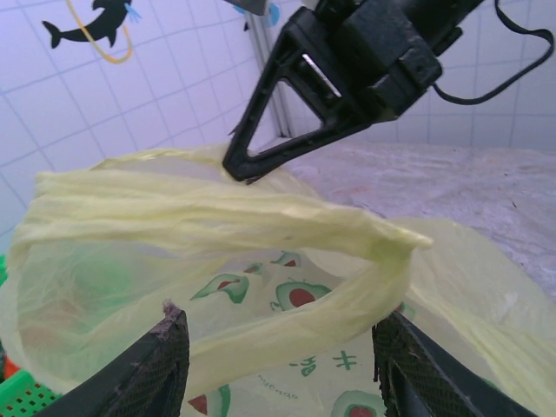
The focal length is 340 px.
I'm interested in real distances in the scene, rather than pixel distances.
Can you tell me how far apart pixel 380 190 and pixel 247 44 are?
488mm

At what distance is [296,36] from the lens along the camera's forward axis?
0.520 feet

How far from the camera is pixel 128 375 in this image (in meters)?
0.062

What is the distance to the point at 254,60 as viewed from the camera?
807mm

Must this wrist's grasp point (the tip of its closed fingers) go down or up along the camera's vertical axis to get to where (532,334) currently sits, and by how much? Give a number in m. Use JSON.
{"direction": "down", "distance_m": 0.069}

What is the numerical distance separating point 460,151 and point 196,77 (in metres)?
0.519

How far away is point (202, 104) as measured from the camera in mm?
717

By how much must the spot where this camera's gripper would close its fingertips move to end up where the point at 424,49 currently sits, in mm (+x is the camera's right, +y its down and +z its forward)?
(60, -100, 46)

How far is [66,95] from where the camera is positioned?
1.713 feet

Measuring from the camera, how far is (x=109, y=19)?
0.553m

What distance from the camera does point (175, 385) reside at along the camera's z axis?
0.084 meters

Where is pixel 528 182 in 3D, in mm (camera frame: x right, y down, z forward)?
(343, -38, 459)

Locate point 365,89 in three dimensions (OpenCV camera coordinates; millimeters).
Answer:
(41, -56, 157)

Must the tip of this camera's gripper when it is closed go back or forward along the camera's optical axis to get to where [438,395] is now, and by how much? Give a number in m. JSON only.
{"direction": "back", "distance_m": 0.036}

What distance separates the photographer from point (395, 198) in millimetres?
505

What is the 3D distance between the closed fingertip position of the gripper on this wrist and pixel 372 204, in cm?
43.6

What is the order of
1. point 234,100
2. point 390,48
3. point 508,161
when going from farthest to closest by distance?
point 234,100 → point 508,161 → point 390,48

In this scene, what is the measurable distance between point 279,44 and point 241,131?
47 millimetres

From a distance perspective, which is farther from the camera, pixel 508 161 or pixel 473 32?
pixel 473 32

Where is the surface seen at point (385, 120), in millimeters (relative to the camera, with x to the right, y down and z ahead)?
(52, -43, 162)

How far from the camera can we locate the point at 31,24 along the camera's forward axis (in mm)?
477

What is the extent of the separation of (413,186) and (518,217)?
0.146m

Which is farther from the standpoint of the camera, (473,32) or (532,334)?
(473,32)

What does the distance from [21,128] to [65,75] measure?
0.104 m

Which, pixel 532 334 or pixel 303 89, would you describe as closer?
pixel 303 89

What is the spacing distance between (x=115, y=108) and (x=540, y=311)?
2.102 ft

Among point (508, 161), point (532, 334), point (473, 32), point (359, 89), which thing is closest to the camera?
point (359, 89)
